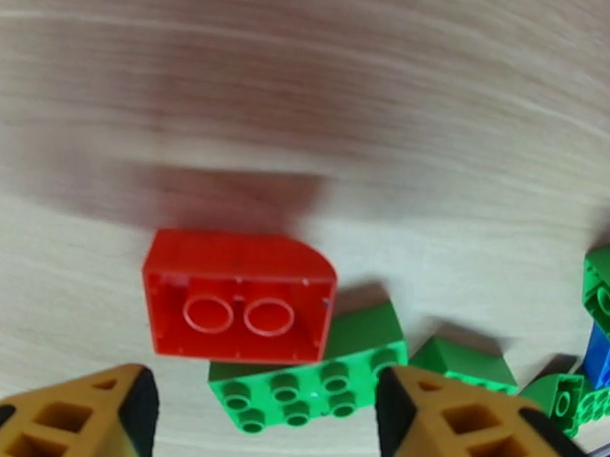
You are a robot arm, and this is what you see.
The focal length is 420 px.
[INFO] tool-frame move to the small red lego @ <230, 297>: 1.0 cm left; 1.2 cm up; 1.9 cm forward
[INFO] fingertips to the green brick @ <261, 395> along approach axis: 1.9 cm
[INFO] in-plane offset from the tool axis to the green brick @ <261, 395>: 0.3 cm left; 3.3 cm down
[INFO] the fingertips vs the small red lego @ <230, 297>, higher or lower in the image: lower
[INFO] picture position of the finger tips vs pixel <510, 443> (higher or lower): higher
